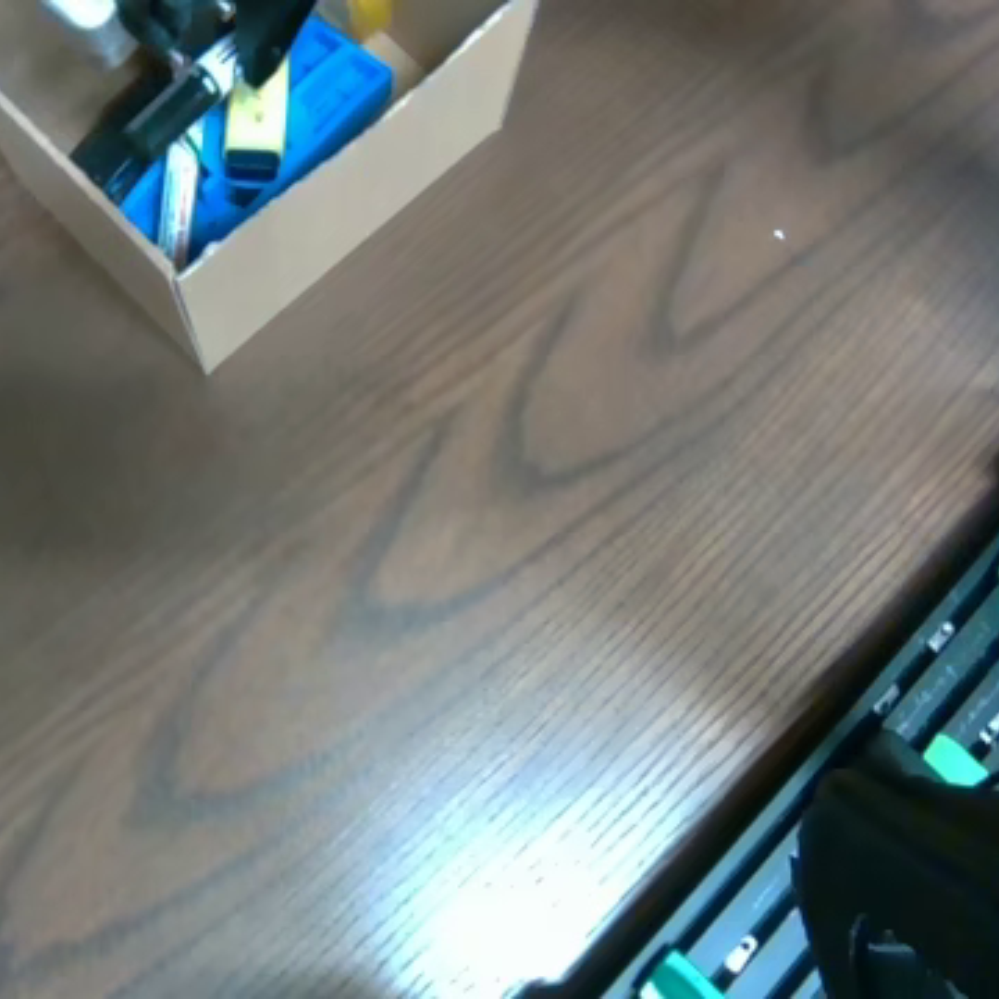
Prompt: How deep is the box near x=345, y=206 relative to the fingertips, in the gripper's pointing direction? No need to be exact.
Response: roughly 0.31 m

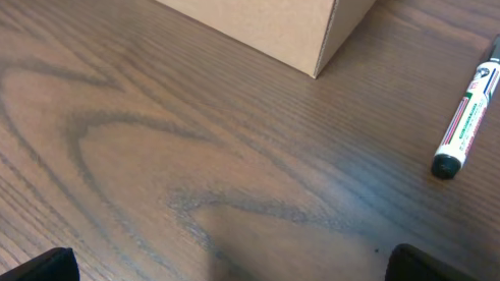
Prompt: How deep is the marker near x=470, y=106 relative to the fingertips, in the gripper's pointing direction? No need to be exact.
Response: roughly 0.13 m

